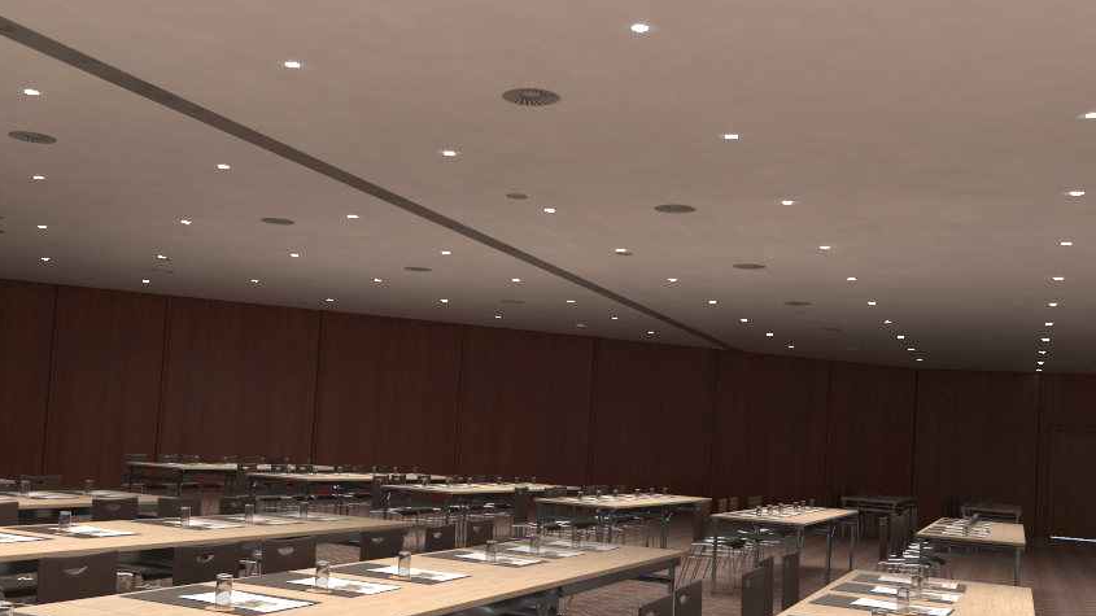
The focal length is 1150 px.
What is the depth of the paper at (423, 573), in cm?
532.8
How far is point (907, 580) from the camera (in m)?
6.43
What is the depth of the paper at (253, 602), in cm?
415.6
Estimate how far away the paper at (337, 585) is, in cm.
475.6
